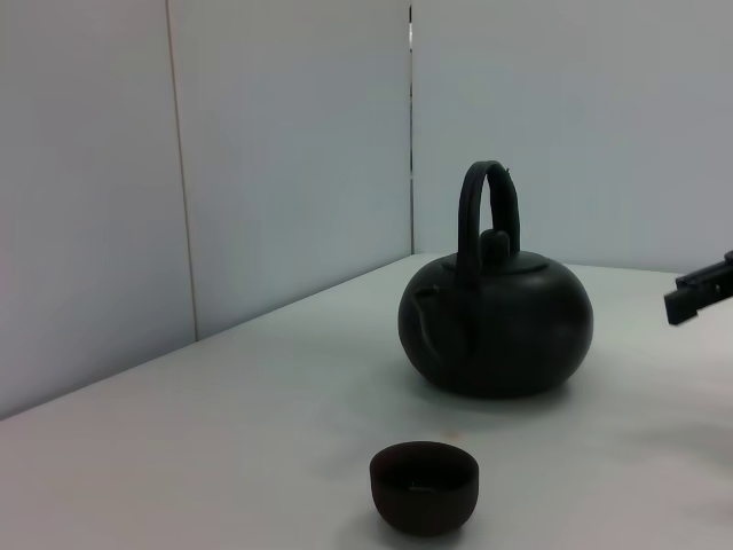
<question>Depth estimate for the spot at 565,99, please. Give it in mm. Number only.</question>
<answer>823</answer>
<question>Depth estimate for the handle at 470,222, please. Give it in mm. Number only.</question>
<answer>445</answer>
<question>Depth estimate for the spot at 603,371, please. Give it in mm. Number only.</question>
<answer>516</answer>
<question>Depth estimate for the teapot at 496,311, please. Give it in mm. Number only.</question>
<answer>439</answer>
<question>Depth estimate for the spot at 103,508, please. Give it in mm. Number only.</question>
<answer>361</answer>
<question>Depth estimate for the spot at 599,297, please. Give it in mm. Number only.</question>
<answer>717</answer>
